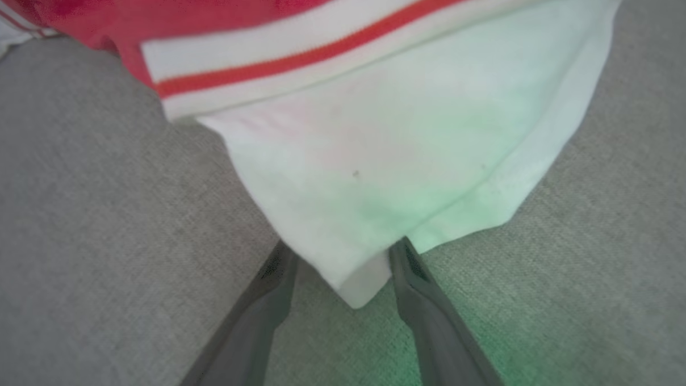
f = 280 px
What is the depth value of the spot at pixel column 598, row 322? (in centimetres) 10 cm
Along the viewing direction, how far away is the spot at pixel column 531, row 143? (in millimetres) 87 mm
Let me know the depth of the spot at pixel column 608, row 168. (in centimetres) 11 cm
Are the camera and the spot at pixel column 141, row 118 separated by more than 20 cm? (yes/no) no
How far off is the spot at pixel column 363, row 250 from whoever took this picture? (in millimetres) 74 mm
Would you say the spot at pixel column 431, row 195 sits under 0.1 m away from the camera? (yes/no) yes
